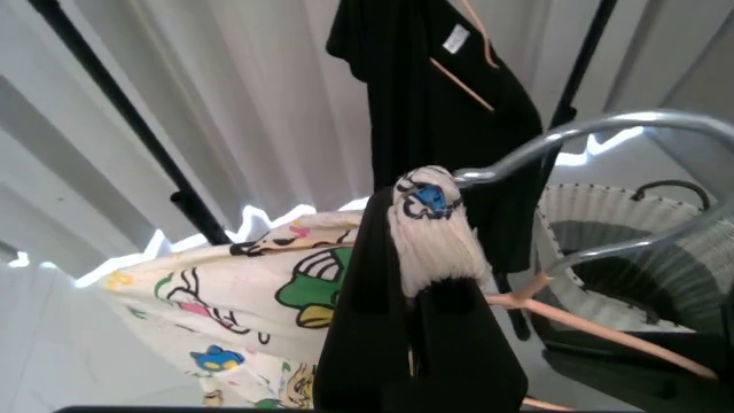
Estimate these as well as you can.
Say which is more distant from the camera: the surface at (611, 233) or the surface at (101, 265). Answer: The surface at (101, 265).
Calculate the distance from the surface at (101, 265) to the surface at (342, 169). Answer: 1027 mm.
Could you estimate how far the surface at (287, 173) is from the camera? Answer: 1326 mm.
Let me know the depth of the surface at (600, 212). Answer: 1002 mm.
